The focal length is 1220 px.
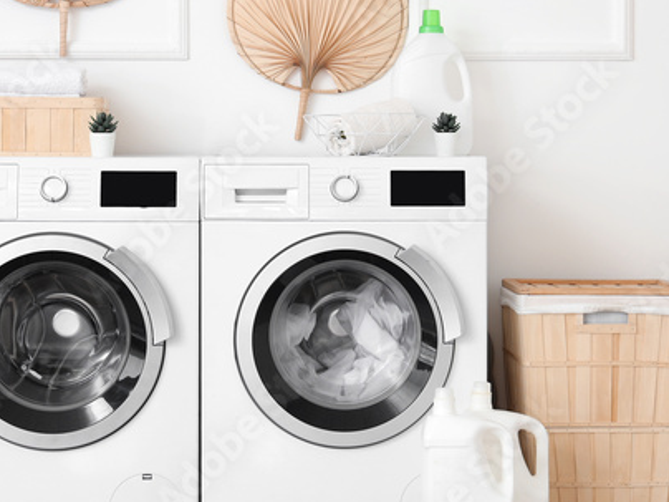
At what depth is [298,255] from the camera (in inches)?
113

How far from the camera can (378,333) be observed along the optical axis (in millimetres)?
2955

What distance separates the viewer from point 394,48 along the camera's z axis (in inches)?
130

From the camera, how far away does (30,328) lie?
9.57 ft

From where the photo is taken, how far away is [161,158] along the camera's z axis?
2.89 m

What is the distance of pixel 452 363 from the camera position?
2.91 meters

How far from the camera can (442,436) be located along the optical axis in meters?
2.78

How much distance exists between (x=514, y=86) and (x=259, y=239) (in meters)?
0.90

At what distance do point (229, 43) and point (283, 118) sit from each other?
10.0 inches

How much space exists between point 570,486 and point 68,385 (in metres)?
1.24

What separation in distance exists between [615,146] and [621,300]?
532mm

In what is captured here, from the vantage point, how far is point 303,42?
329 cm

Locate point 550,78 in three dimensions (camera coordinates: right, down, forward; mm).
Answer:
(591, -471, 3319)

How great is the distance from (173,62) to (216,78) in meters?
0.13

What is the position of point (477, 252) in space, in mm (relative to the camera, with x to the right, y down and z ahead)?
(341, 3, 2908)

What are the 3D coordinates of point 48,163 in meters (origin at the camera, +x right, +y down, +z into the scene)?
(-0.67, -0.21, 2.86)

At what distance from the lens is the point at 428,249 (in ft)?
9.50

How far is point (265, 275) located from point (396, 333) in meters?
0.35
